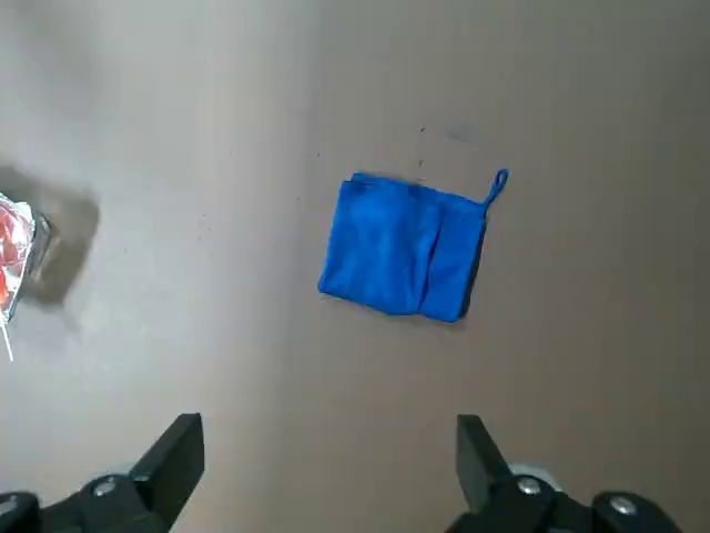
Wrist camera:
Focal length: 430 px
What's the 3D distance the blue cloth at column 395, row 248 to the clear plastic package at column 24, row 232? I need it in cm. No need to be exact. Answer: 44 centimeters.
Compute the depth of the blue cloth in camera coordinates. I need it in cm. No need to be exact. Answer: 49 centimeters.
